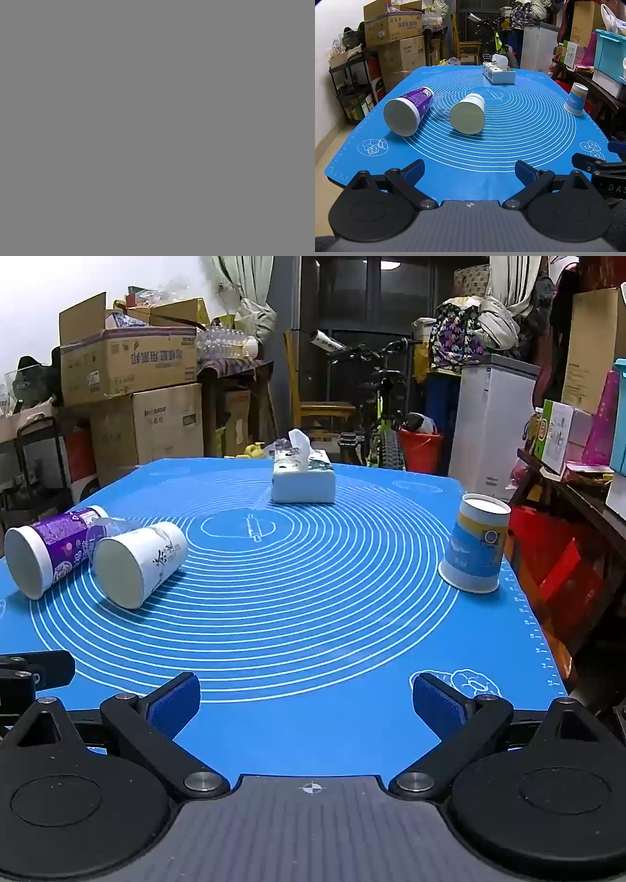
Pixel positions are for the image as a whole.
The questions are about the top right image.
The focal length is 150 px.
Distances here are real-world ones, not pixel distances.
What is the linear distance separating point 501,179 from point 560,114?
271mm

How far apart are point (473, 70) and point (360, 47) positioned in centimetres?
88.9

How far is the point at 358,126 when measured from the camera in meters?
0.29

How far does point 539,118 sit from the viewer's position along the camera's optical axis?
32.6cm

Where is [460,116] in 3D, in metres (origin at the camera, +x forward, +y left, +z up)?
(0.262, 0.018, 0.017)

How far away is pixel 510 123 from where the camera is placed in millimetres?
310

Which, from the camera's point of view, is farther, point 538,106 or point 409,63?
point 409,63

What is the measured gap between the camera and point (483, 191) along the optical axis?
0.19 meters

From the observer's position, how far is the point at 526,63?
66.02 inches

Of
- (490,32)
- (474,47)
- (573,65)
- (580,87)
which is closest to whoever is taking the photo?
(580,87)

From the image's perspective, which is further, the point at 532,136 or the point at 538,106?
the point at 538,106

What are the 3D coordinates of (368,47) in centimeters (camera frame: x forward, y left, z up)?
(78.6, 78.8, 60.5)

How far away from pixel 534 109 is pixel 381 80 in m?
1.20

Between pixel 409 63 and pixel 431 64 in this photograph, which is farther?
pixel 431 64

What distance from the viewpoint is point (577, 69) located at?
2.483ft

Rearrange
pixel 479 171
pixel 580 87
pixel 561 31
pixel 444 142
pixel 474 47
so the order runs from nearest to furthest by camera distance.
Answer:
pixel 479 171, pixel 444 142, pixel 580 87, pixel 561 31, pixel 474 47

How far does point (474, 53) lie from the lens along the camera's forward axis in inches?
82.43

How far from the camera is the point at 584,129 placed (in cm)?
29.3

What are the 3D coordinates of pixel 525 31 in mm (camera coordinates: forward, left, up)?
(1559, -731, 1277)

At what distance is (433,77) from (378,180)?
21.01 inches

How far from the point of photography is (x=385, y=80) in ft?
3.32

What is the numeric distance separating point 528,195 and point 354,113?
4.357 ft

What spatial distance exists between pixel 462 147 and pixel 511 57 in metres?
0.82
